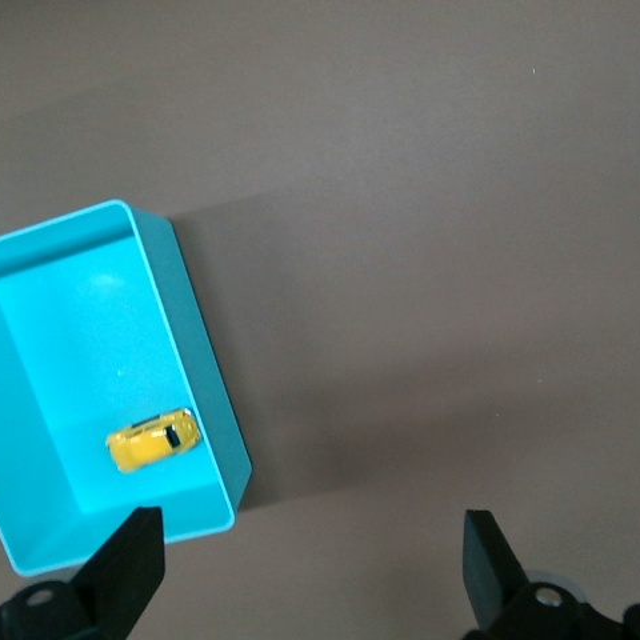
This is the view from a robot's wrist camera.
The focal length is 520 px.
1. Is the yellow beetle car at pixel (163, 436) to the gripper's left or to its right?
left
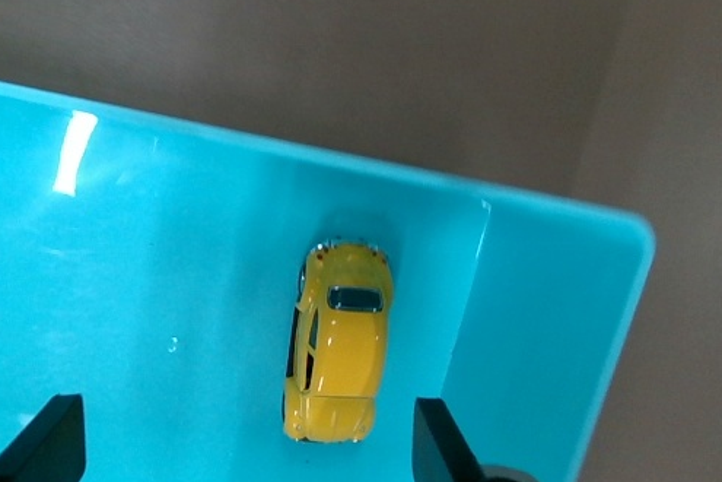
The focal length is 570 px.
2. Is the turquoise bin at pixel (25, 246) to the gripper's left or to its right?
left
